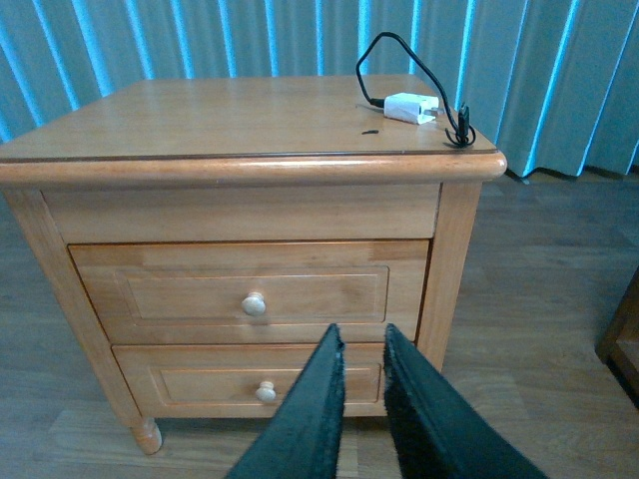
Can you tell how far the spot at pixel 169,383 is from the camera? 529 millimeters
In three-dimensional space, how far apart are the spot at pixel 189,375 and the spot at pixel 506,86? 1316 millimeters
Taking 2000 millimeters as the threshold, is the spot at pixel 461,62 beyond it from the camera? no
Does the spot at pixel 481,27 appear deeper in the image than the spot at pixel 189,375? yes
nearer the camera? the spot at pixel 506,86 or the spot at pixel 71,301 the spot at pixel 71,301
